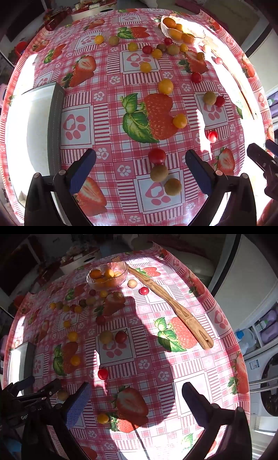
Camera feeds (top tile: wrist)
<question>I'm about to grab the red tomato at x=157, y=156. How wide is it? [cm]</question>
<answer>Roughly 2.4 cm</answer>
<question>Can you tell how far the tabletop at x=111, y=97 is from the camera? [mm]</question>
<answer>Roughly 168 mm</answer>
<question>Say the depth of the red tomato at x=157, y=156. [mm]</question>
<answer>Roughly 131 mm</answer>
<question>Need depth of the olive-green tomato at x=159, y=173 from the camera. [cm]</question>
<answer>Roughly 12.4 cm</answer>
